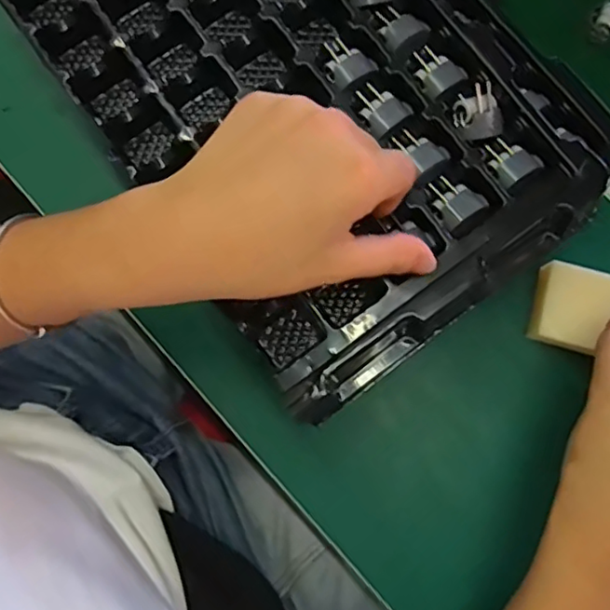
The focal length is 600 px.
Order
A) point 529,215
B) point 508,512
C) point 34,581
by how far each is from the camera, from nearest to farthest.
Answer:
point 34,581, point 529,215, point 508,512

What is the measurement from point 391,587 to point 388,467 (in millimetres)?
68

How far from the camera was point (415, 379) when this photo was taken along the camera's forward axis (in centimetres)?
41.2

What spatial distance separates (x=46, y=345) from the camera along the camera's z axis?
1.740ft

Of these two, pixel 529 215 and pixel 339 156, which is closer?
pixel 339 156

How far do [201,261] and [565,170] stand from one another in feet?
0.63

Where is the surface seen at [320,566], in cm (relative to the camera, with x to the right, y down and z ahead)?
(1.4, 21.4, 51.1)

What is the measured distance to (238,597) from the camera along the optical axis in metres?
0.47

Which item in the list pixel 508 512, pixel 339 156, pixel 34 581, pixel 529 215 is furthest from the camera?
pixel 508 512

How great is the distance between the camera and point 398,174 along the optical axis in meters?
0.27

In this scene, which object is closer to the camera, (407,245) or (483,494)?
(407,245)

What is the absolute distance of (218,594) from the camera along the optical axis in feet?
1.51

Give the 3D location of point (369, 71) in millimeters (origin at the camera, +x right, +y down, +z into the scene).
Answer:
(35, -128, 322)

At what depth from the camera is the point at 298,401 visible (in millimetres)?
288

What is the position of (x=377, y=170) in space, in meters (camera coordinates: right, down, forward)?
(0.030, -0.055, 0.244)

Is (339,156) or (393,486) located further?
(393,486)

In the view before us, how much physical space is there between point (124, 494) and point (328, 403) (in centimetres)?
16.6

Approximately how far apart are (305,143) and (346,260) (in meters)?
0.06

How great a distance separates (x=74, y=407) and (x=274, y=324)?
0.733ft

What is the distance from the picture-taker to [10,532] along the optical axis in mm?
272

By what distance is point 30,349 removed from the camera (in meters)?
0.53

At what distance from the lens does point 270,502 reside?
54.0 centimetres

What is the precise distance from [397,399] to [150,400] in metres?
0.23
